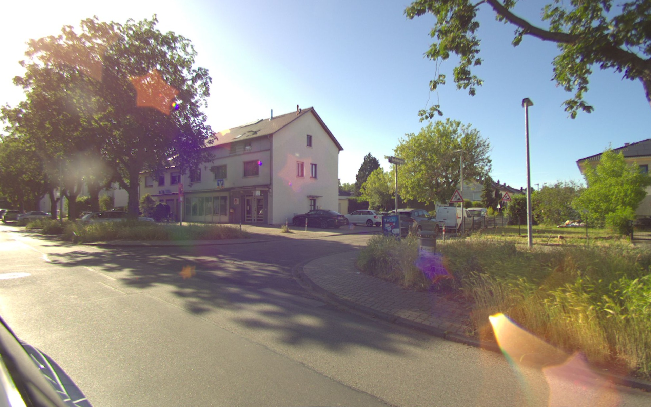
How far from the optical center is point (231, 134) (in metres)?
35.2

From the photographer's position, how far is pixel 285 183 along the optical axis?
28799 mm

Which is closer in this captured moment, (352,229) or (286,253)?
(286,253)

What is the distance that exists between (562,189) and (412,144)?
1657 centimetres

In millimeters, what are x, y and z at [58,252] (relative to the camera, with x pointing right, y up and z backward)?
(-9443, -1756, -12187)

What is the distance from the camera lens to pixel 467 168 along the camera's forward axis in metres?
40.8

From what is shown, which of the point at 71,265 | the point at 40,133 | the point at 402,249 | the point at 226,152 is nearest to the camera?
the point at 402,249

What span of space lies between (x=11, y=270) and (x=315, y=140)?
84.5 feet

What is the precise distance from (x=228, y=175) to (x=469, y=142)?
27325 mm

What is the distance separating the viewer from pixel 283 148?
28694 millimetres

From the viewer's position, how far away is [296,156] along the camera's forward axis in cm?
2991

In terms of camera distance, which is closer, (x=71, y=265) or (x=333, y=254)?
(x=71, y=265)

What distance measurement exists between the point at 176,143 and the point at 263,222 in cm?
1174

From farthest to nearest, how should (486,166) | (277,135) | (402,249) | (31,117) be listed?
(486,166) → (277,135) → (31,117) → (402,249)

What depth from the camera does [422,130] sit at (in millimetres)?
43796

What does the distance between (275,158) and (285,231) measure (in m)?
8.49

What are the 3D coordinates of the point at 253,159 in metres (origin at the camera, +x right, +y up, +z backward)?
(-5.83, 3.57, -29.28)

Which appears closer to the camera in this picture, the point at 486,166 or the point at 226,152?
the point at 226,152

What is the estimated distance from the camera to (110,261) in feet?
32.6

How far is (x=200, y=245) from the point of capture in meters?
15.0

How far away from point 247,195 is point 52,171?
16.6 m

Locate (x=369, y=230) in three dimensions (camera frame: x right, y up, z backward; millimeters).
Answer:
(3816, -2120, -26637)

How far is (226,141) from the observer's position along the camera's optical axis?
32142mm
